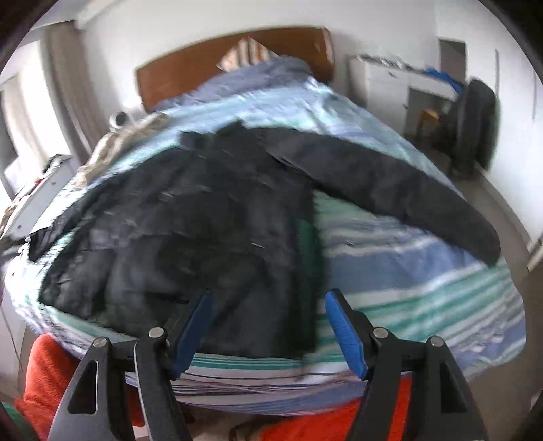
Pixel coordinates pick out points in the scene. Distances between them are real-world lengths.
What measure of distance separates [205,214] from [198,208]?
24 millimetres

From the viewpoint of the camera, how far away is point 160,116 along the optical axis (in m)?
0.91

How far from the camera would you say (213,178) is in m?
0.35

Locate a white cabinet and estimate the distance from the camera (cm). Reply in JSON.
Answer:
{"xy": [384, 81], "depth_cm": 109.2}

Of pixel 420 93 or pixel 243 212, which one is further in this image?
pixel 420 93

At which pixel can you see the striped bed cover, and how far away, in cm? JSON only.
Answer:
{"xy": [407, 265], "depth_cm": 21.5}

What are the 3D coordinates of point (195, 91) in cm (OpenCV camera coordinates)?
(-62.3, -123.8, 142.3)

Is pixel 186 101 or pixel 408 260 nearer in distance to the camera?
pixel 408 260

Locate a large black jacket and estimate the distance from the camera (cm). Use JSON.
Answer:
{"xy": [210, 217], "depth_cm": 25.8}

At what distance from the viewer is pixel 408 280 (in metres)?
0.20

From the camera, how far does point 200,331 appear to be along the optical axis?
8.5 centimetres

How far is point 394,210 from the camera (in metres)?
0.27

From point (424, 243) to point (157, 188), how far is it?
0.48 m

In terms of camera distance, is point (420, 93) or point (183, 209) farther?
point (420, 93)

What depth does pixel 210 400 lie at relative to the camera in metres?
0.18

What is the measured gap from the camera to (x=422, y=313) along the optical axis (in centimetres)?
16.7

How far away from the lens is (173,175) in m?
0.42

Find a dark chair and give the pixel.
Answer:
[475, 126]

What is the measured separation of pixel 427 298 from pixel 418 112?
195.2 cm

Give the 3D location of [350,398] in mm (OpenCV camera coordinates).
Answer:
(89, 176, 160)

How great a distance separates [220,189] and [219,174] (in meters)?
0.06

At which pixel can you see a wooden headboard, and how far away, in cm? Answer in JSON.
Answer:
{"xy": [204, 68], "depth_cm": 130.8}

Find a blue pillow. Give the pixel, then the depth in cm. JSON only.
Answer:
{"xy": [258, 78], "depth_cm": 117.8}
